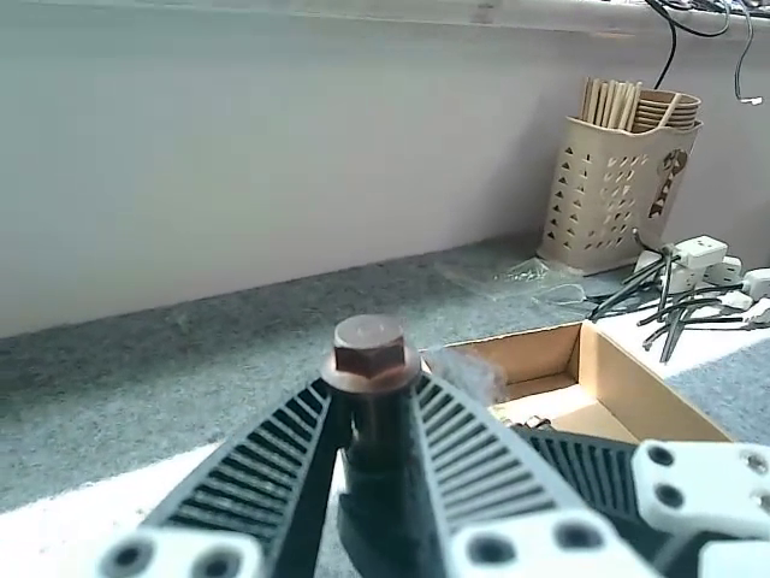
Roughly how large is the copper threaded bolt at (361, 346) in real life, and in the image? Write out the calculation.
True size ≈ 1.5 cm
Endpoints: (335, 346), (404, 346)
Size in the image = 404 - 335 = 69 px
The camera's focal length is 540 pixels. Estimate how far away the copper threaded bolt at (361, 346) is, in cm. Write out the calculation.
Depth = focal length · true size / size in the image = 540 · 1.5 / 69 = 11.7 cm
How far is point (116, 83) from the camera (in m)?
0.380
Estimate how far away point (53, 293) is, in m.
0.433
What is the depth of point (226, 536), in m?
0.077
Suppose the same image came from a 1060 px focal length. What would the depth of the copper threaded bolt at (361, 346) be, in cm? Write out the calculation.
Depth = focal length · true size / size in the image = 1060 · 1.5 / 69 = 23.0 cm
